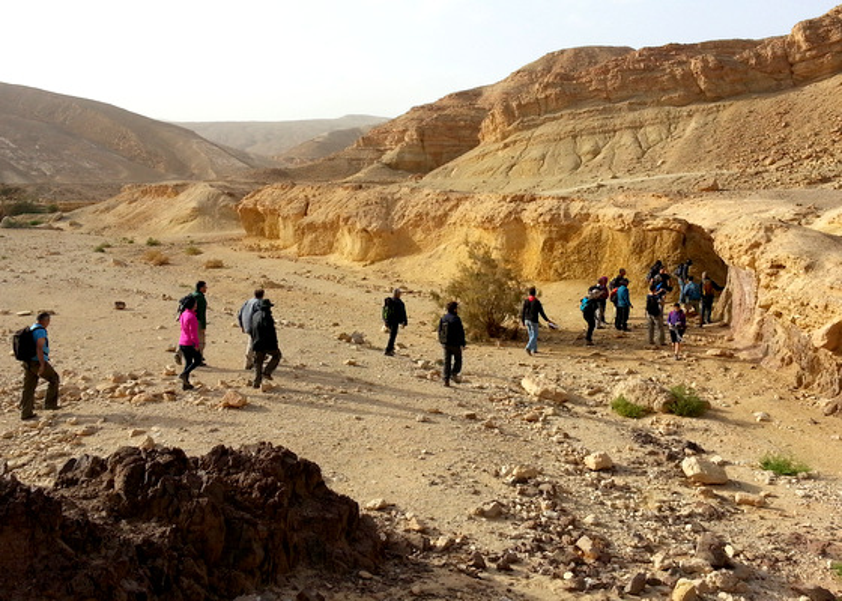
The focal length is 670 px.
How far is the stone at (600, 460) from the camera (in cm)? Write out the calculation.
Edges: (583, 462), (613, 461)
True span: about 32.1 cm
Span in pixels = sqrt((613 - 583)^2 + (462 - 461)^2) = 30 px
Distance from the camera = focal length * true span / span in pixels = 670 * 32.1 / 30 = 716.9 cm
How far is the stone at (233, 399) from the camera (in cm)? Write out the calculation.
Edges: (219, 402), (248, 402)
True span: about 35.5 cm
Span in pixels = 248 - 219 = 29 px
Distance from the camera = focal length * true span / span in pixels = 670 * 35.5 / 29 = 820.2 cm
